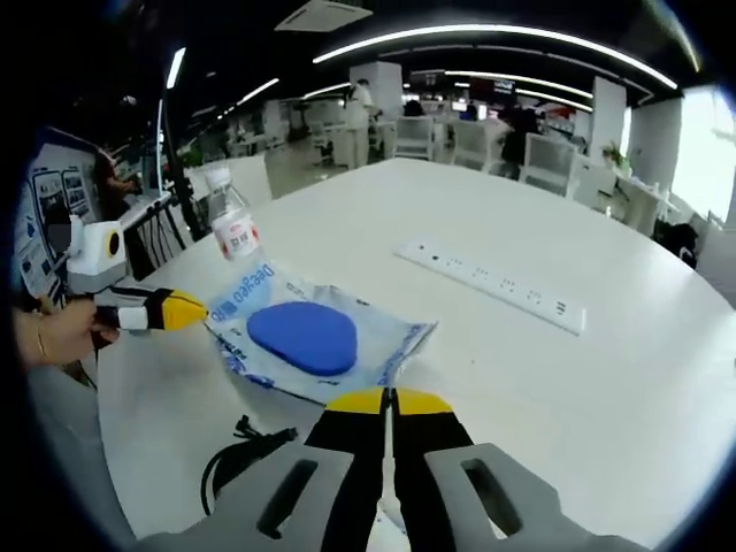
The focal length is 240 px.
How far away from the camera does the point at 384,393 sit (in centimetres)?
10.1

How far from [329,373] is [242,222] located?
0.718 ft

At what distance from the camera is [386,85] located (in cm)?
394.9

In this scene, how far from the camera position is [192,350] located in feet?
0.78

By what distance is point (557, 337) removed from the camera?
0.754 feet

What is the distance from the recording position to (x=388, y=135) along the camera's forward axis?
302.6 centimetres

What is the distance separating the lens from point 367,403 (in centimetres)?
9.1

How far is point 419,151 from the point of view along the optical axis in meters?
2.60

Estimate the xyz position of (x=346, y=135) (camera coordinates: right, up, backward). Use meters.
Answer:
(-0.533, 2.079, -3.025)

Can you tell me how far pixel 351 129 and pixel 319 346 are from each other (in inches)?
136.93

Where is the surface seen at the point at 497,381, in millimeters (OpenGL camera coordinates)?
(110, -98, -203)

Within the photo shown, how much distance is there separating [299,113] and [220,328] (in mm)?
5918

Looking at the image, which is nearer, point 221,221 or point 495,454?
point 495,454

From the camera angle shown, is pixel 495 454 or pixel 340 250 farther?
pixel 340 250

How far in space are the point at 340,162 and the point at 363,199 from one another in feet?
12.28

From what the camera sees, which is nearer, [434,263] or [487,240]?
[434,263]

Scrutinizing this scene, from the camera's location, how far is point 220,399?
19.0 cm

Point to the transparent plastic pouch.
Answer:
(316, 345)
